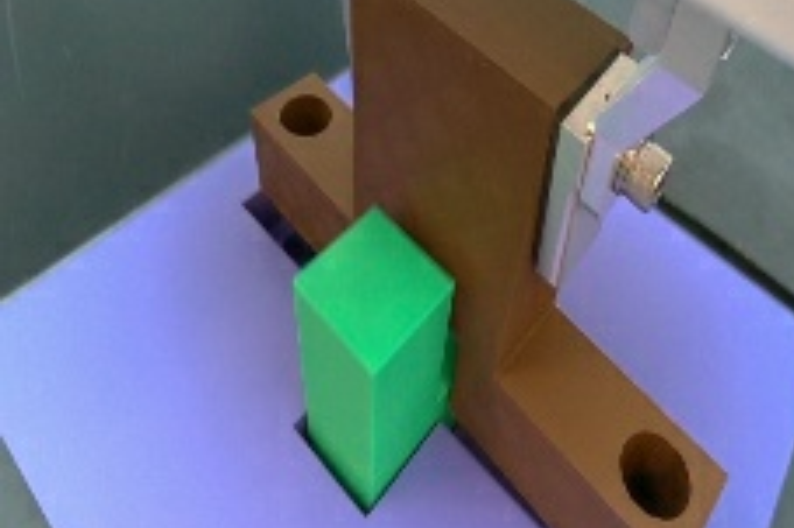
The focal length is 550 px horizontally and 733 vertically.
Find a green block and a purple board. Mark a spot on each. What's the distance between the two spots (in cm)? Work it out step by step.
Green block: at (376, 312), depth: about 13.6 cm
Purple board: at (152, 389), depth: about 17.7 cm
Gap across the image: about 8.1 cm
Depth gap = 17.7 - 13.6 = 4.1 cm
Total distance = sqrt(gap across the image^2 + depth gap^2) = sqrt(8.1^2 + 4.1^2) = 9.1 cm
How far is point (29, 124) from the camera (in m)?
0.242
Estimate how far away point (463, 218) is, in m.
0.135
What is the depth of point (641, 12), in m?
0.098
